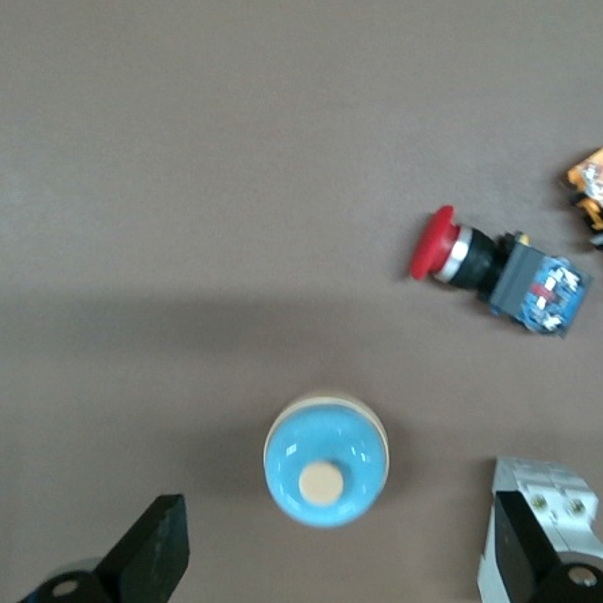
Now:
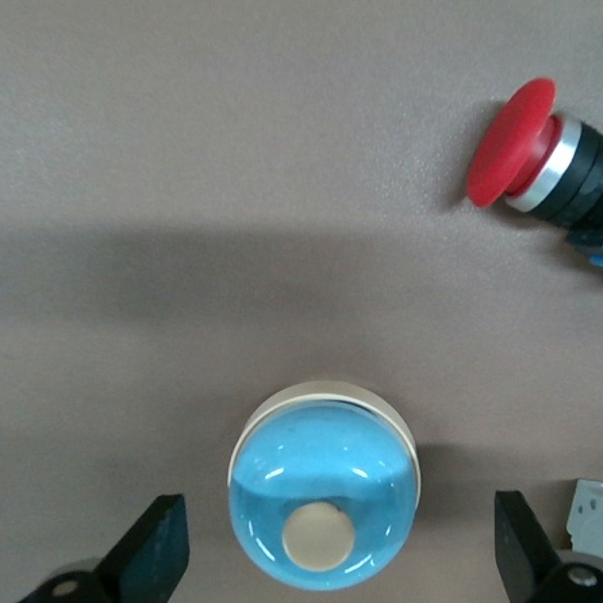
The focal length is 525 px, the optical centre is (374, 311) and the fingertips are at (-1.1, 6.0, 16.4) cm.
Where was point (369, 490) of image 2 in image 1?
[354, 456]
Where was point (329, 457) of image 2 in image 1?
[328, 436]
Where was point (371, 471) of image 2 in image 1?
[355, 444]
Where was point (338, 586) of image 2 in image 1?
[335, 519]
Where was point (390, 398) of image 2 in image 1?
[369, 402]
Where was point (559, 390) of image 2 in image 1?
[479, 393]
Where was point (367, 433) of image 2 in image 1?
[352, 422]
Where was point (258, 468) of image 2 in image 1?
[283, 443]
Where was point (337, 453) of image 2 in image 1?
[334, 434]
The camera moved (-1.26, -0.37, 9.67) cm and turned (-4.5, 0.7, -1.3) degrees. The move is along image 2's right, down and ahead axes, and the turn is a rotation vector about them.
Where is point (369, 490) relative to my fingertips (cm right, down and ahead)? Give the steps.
In image 1: (354, 456)
Lens distortion: small
Without the rotation = (354, 456) rotated by (4.5, -0.7, 1.3) degrees = (345, 412)
Parallax in y = 412 − 490 = -78 px
Pixels from centre = 412 − 311 = 101 px
Depth = (focal length × move down − pixels from centre × move ahead) ÷ parallax = (525 × (-0.37) − 101 × 9.67) ÷ (-78) = (-194.25 − 976.67) ÷ (-78) = -1170.92 ÷ (-78) = 15.0 cm
Right of the camera = (x − centre x) × depth ÷ focal length = (369 − 374) × 15.0 ÷ 525 = -0.1 cm
Down from the camera = (y − centre y) × depth ÷ focal length = (490 − 311) × 15.0 ÷ 525 = 5.1 cm
Offset = (right, down, depth) − fingertips = (-0.1, 5.1, 15.0) − (-1.1, 6.0, 16.4) = (1.0, -0.9, -1.4) cm
Is that point where the fingertips would close? yes
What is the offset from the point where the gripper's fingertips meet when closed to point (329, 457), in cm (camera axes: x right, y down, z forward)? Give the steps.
In image 1: (328, 436)
Lens distortion: small
Without the rotation = (328, 436) rotated by (4.5, -0.7, 1.3) degrees = (320, 392)
Parallax in y = 392 − 457 = -65 px
Pixels from centre = 392 − 311 = 81 px
Depth = (focal length × move down − pixels from centre × move ahead) ÷ parallax = (525 × (-0.37) − 81 × 9.67) ÷ (-65) = (-194.25 − 783.27) ÷ (-65) = -977.52 ÷ (-65) = 15.0 cm
Right of the camera = (x − centre x) × depth ÷ focal length = (329 − 374) × 15.0 ÷ 525 = -1.3 cm
Down from the camera = (y − centre y) × depth ÷ focal length = (457 − 311) × 15.0 ÷ 525 = 4.2 cm
Offset = (right, down, depth) − fingertips = (-1.3, 4.2, 15.0) − (-1.1, 6.0, 16.4) = (-0.2, -1.8, -1.4) cm
Is that point where the fingertips would close? no
